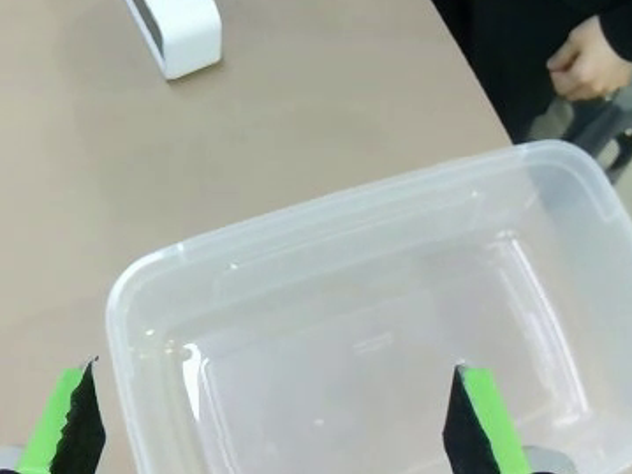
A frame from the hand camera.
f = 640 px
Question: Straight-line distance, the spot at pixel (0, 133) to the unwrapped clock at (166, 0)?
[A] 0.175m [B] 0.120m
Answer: [A] 0.175m

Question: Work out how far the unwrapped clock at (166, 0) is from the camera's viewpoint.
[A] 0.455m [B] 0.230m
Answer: [A] 0.455m

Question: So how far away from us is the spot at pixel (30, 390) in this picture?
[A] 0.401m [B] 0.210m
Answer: [A] 0.401m

